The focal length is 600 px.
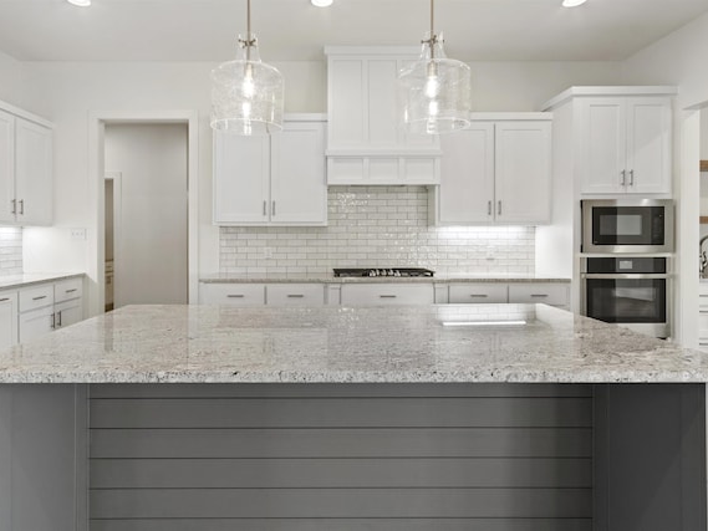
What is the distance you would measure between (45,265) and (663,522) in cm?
505

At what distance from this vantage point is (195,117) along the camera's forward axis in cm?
510

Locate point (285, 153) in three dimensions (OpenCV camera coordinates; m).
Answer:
(-0.55, -0.90, 4.77)

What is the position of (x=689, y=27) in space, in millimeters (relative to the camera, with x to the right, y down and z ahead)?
(2363, -1672, 4212)

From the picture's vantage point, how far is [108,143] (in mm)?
7008

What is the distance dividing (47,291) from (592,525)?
406cm

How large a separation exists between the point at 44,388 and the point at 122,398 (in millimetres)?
284

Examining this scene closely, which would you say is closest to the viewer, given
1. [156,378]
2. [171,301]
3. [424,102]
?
[156,378]

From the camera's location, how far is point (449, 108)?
235 cm

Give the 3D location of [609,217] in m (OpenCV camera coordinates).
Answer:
(1.90, -0.36, 4.45)

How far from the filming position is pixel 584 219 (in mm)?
4474

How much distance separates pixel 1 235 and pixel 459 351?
450 centimetres

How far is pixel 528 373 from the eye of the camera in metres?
1.42

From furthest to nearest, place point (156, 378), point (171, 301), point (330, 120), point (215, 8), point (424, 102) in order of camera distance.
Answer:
point (171, 301) > point (330, 120) > point (215, 8) > point (424, 102) > point (156, 378)

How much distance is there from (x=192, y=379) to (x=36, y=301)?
3.50 metres

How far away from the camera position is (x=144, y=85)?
510cm

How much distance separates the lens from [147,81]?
5100mm

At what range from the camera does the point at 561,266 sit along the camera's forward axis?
4.65 meters

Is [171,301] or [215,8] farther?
[171,301]

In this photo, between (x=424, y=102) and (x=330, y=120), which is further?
(x=330, y=120)

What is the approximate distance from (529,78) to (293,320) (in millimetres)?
3810

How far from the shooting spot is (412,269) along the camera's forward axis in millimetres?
4979

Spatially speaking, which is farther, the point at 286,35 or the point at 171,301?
the point at 171,301
